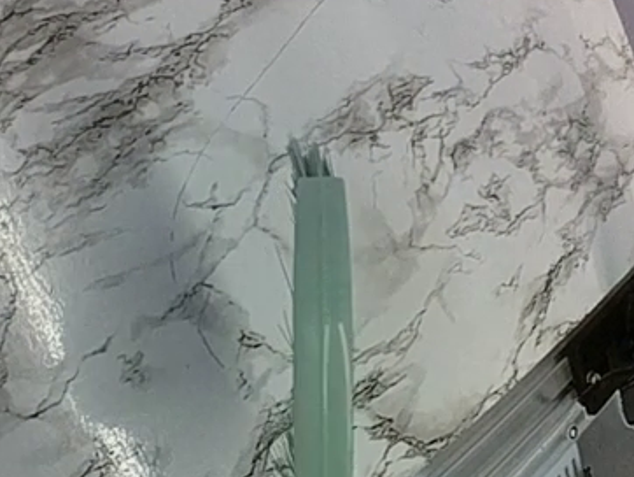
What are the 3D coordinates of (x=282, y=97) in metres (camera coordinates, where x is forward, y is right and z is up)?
(0.314, -0.018, 0.076)

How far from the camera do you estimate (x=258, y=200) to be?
0.302 metres

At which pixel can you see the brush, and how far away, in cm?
(321,416), 9.0 cm

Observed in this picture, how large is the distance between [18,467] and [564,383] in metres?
0.380

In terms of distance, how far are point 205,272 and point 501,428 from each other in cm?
23.5

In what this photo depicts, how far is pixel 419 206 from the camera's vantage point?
355 mm

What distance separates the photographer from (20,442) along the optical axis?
0.753ft

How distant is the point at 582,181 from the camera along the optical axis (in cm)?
44.7

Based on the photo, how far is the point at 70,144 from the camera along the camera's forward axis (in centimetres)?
25.6

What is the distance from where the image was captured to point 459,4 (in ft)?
1.289

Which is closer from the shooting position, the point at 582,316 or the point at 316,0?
the point at 316,0

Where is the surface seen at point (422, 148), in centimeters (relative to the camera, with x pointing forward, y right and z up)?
(36.1, 6.5, 5.6)

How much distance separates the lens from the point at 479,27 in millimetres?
401

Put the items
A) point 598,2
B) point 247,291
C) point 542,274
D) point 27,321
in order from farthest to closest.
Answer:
1. point 598,2
2. point 542,274
3. point 247,291
4. point 27,321

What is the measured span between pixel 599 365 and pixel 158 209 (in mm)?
361

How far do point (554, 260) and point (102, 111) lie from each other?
327 mm

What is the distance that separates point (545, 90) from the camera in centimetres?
43.4

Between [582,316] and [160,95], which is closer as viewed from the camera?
[160,95]
